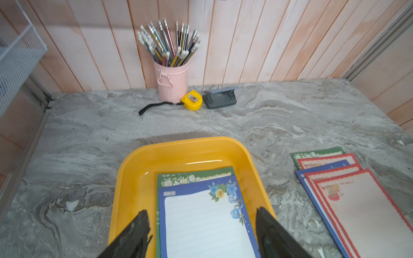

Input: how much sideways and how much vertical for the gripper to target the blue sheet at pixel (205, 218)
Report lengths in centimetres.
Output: right 0.6, then down 17.5
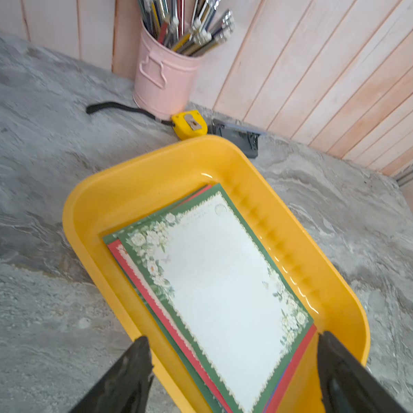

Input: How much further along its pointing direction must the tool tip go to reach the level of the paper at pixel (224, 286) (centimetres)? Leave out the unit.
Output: 17.3
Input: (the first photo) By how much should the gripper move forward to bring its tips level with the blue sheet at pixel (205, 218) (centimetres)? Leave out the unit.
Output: 11.4
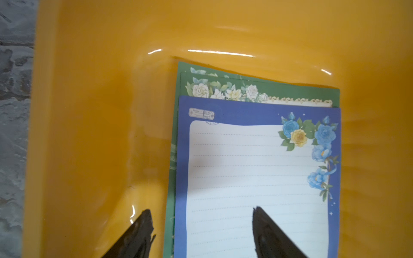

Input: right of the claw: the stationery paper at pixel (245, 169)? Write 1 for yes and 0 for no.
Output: 1
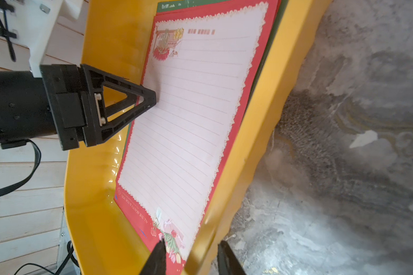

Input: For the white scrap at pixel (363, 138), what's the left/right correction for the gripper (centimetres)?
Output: right 9.6
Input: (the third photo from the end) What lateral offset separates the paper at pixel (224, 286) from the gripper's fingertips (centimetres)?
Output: left 1.4
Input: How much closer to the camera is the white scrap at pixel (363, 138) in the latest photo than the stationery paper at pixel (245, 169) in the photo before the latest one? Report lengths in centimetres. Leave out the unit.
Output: 3.8
